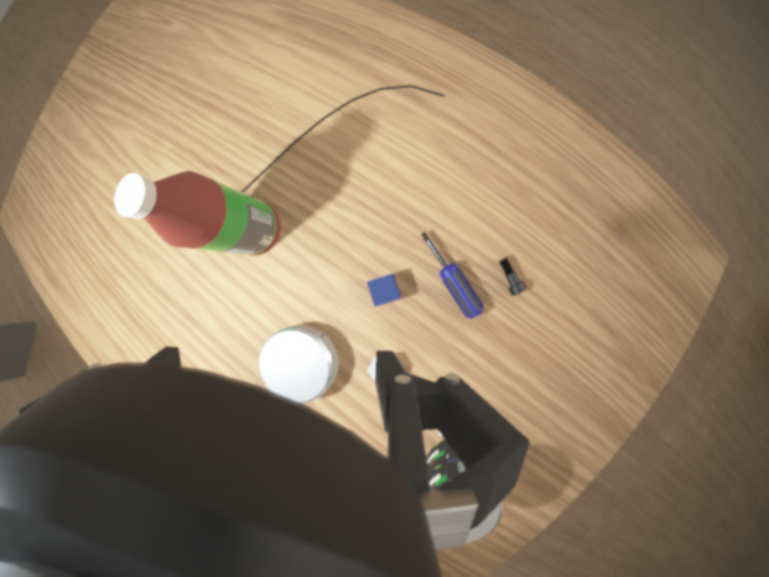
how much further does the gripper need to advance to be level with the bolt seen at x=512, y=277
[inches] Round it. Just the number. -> 8
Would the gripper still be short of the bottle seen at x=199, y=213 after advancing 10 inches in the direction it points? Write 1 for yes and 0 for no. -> 0
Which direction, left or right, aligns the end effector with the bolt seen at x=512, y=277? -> right
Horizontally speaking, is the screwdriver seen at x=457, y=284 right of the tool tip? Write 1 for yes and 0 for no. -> 1
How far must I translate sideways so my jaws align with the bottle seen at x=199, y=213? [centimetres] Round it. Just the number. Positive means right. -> -8
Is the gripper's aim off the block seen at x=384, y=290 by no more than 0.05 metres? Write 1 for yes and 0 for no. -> 0
